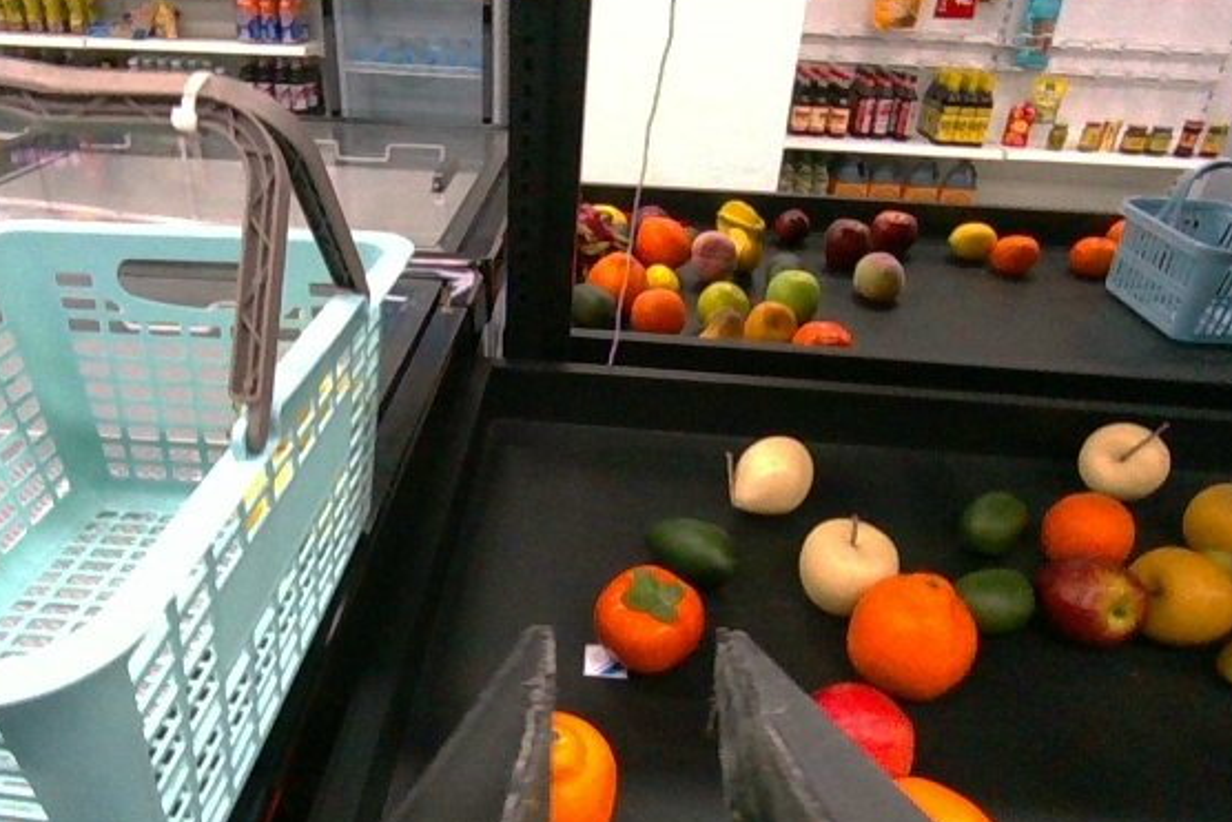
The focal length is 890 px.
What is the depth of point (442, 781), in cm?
7.3
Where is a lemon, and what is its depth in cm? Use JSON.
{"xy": [971, 240], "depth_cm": 162.4}
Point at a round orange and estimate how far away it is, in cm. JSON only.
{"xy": [914, 639], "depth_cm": 66.4}
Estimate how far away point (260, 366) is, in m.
0.31
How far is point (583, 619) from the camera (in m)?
0.76
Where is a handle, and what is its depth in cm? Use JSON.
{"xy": [282, 158], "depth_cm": 32.2}
